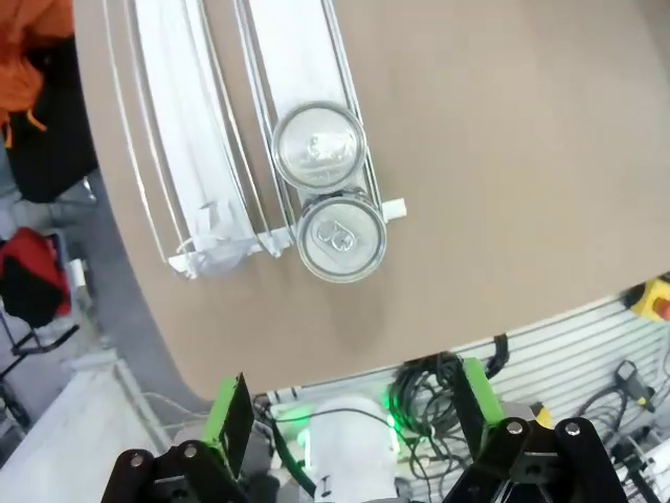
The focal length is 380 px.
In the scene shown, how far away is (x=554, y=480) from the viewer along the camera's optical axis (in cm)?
8.1

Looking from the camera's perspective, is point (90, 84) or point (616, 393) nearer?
point (90, 84)

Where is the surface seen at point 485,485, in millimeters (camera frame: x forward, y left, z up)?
(75, -36, -55)

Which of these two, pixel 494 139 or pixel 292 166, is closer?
pixel 292 166

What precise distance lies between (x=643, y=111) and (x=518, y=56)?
19.9 cm

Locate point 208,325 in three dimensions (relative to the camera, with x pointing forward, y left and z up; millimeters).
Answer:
(405, 143, -76)

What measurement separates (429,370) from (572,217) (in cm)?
31.4

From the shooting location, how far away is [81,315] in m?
1.220

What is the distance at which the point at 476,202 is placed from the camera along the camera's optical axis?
1.222 feet

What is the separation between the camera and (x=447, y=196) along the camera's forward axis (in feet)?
1.213

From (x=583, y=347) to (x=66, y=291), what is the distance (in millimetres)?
1556

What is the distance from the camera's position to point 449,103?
34.1cm

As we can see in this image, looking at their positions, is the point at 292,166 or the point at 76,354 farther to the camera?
the point at 76,354

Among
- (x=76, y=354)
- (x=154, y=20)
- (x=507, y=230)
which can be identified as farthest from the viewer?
(x=76, y=354)

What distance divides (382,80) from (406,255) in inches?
6.96

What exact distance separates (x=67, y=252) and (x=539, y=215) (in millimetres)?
1454

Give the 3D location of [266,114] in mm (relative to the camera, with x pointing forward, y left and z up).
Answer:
(337, 66, 134)

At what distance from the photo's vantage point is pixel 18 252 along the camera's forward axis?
3.288 ft

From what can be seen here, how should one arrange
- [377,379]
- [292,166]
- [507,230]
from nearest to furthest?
[292,166], [507,230], [377,379]

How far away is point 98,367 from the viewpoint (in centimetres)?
140.7

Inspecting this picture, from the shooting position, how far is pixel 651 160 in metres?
0.359

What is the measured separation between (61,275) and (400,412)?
1.250 metres

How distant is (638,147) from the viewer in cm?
35.4
